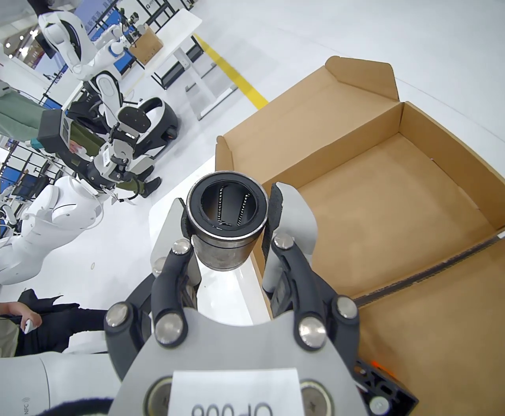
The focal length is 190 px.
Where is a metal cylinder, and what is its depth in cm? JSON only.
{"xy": [227, 205], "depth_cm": 13.6}
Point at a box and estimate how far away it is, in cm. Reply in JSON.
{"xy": [148, 45], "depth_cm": 151.1}
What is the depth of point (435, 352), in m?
0.193
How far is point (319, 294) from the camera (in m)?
0.069
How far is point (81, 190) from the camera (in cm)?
33.9
